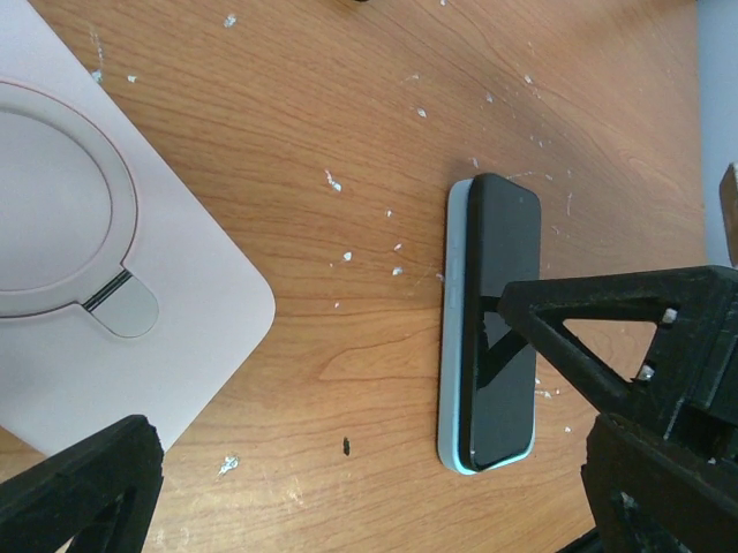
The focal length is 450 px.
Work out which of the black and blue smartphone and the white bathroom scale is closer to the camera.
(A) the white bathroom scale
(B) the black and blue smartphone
A

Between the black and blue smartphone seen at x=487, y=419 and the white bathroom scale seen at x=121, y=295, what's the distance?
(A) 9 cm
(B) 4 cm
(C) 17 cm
C

